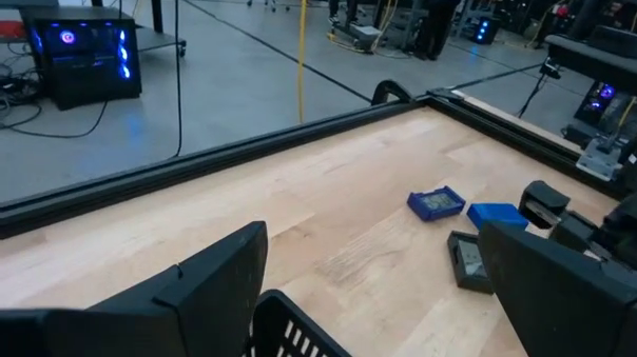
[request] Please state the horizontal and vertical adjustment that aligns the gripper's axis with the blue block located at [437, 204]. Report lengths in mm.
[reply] right by 100; down by 113
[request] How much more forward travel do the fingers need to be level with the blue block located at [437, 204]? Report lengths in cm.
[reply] 25.9
